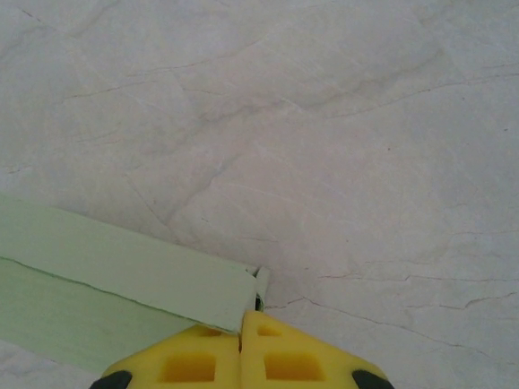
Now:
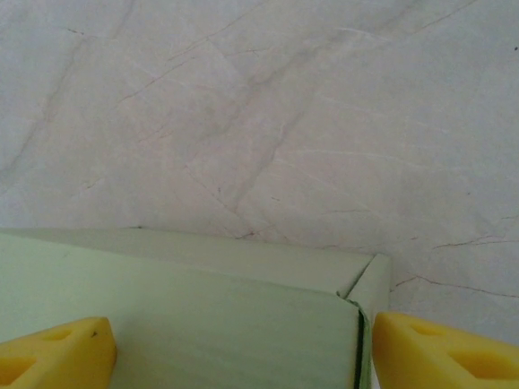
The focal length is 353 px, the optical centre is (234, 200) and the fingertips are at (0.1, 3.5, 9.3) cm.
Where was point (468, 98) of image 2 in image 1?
[357, 174]
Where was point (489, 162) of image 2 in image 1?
[363, 221]
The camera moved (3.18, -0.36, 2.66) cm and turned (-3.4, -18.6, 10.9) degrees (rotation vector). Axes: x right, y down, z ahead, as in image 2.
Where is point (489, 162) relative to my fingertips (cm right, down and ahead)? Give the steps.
Match in image 1: (363, 221)
Lens distortion: small
With the camera's turn undone = (363, 221) rotated by (3.4, 18.6, -10.9) degrees = (516, 160)
Shift in x = 516 - 489 = 27 px
Pixels from centre = 516 - 234 = 282 px
Depth = (focal length * move right - pixels from centre * move ahead) / shift = (353 * 3.18 - 282 * 2.66) / 27 = (1122.54 - 750.12) / 27 = 372.42 / 27 = 13.8 cm
Right of the camera = (x - centre x) * depth / focal length = (489 - 234) * 13.8 / 353 = 10.0 cm
Down from the camera = (y - centre y) * depth / focal length = (162 - 200) * 13.8 / 353 = -1.5 cm
From the fingertips = (right, down, depth) - fingertips = (10.0, -1.5, 13.8) - (0.1, 3.5, 9.3) = (9.9, -5.0, 4.5) cm
Is that point where the fingertips would close? no
